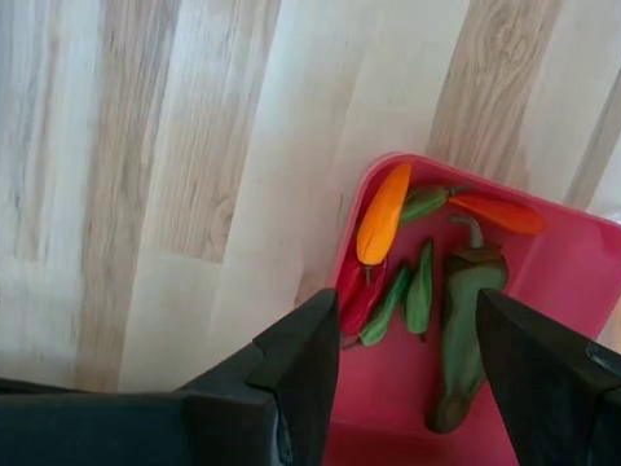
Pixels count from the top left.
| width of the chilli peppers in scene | 1.7 cm |
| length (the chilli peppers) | 5.4 cm |
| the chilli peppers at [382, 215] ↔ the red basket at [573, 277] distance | 10.2 cm |
